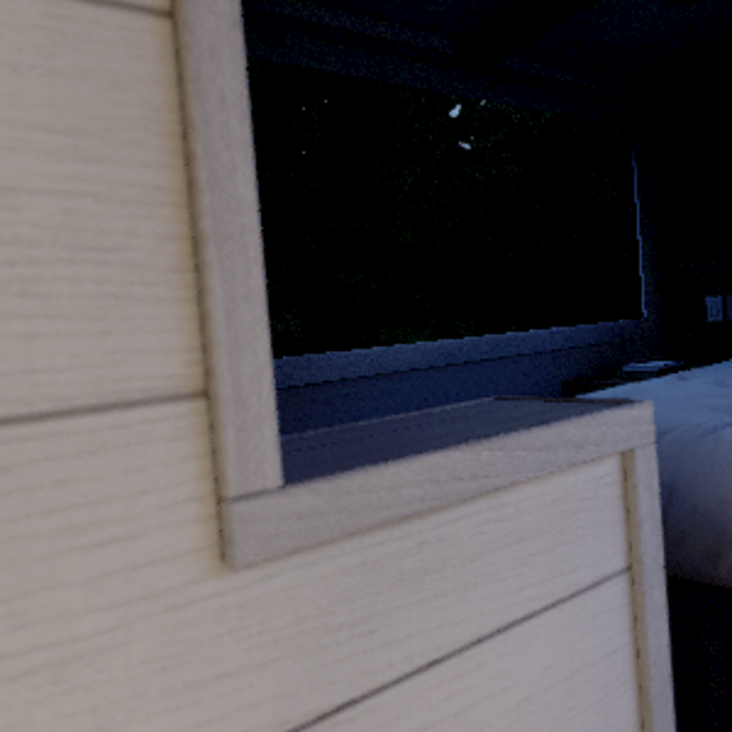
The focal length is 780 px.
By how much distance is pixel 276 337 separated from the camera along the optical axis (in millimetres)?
13738

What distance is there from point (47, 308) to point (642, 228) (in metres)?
3.89

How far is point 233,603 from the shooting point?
0.48 meters

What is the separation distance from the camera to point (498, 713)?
62 cm

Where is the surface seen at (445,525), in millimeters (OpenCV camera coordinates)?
(61, 120, 587)

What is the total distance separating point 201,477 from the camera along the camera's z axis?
47cm

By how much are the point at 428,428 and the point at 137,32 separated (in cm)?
41

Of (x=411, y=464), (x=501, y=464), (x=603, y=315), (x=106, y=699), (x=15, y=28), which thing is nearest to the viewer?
(x=15, y=28)

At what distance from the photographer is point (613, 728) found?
72 cm

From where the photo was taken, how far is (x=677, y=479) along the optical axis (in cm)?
157

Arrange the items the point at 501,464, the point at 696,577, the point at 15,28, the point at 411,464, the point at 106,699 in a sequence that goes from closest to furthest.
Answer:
the point at 15,28, the point at 106,699, the point at 411,464, the point at 501,464, the point at 696,577

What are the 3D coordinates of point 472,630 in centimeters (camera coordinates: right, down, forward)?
(8, 20, 60)

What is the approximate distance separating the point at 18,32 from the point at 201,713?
38cm

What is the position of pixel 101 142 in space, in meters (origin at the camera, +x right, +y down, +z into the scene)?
(-0.14, -0.12, 0.43)

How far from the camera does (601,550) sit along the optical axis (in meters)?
0.71

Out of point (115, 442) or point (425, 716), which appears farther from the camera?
point (425, 716)

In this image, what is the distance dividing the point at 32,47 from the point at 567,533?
54 cm

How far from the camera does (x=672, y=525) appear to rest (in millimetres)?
1562

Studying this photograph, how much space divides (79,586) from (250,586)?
0.10 meters

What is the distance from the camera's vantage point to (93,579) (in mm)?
428

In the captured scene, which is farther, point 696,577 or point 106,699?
point 696,577

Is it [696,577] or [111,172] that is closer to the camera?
[111,172]

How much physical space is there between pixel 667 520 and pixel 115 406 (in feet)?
4.58
